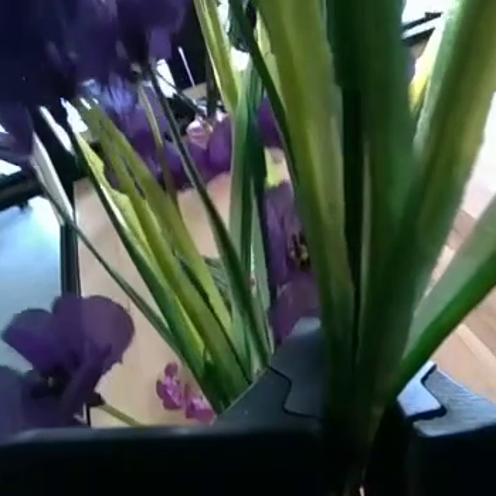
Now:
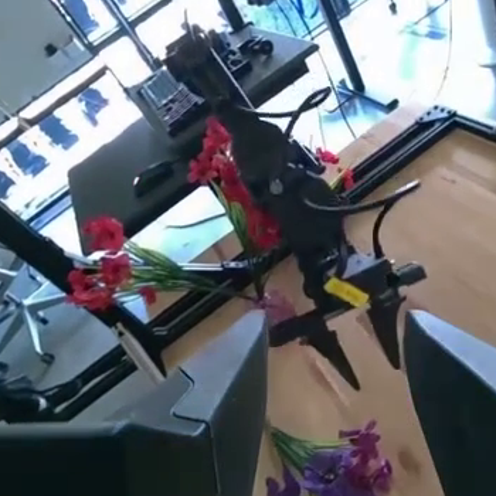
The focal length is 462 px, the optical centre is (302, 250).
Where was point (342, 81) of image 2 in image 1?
hidden
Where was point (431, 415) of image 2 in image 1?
on the gripper
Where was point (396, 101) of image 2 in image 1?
hidden
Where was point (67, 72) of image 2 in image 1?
out of view
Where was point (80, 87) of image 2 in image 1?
out of view
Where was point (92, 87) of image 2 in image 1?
out of view
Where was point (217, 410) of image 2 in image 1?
on the gripper
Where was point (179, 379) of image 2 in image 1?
on the gripper
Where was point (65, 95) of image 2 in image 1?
out of view
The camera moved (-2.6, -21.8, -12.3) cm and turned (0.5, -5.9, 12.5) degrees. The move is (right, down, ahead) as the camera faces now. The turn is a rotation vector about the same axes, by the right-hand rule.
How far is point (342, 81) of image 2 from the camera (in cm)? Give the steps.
Match in image 1: hidden, so can't triangulate
Depth by eye ≈ 311.3 cm
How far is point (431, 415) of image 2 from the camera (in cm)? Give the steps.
Match in image 1: it moves with the camera, so can't triangulate
Depth by eye ≈ 8.9 cm
